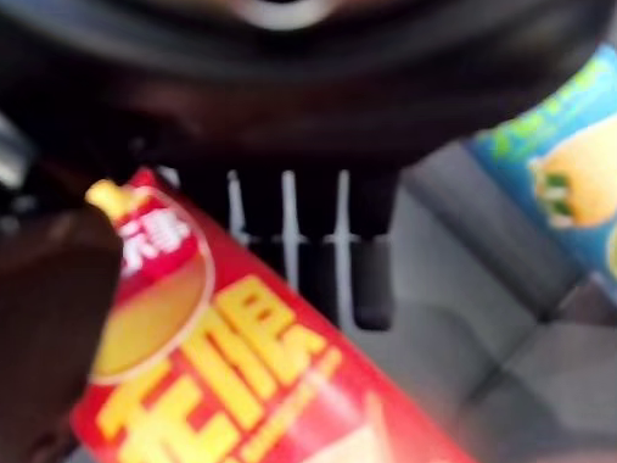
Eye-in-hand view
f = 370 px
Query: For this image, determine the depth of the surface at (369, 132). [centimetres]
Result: 6.3 cm
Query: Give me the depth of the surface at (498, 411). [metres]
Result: 0.203 m
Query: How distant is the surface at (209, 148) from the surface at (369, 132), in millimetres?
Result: 31 mm
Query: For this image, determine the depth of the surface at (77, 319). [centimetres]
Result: 7.5 cm
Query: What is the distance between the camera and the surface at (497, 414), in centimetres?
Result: 20.1 cm
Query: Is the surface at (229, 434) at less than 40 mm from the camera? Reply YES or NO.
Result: NO
